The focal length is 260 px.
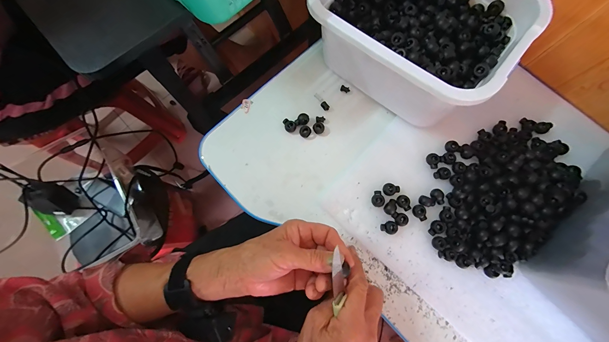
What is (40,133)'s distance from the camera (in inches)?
25.53

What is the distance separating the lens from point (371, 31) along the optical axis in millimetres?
352

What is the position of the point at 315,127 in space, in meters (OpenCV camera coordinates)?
(0.017, -0.066, 0.398)

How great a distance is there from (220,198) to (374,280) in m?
0.748

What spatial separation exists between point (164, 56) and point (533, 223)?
0.905 meters

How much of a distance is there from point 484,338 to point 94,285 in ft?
1.562

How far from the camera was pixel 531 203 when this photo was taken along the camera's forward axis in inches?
12.74

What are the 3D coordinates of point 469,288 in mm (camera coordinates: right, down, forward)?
(218, 155, 341)

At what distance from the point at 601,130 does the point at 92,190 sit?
3.354 ft

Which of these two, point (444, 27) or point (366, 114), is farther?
point (366, 114)

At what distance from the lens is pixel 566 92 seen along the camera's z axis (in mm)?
405

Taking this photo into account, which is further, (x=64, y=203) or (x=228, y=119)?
(x=64, y=203)

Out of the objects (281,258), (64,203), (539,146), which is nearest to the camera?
(281,258)

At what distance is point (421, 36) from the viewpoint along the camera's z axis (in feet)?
1.099

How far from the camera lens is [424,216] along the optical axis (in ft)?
1.161

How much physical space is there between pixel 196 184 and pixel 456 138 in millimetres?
939

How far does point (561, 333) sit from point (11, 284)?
0.622 meters

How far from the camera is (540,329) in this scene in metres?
0.331

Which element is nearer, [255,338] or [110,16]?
[255,338]

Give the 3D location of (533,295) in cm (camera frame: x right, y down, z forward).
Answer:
(30.1, 16.4, 33.9)

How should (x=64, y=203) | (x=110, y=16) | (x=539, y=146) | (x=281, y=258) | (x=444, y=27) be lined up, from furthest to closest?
(x=64, y=203)
(x=110, y=16)
(x=539, y=146)
(x=444, y=27)
(x=281, y=258)

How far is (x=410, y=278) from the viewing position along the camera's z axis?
1.126 feet

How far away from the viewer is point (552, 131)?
382 mm
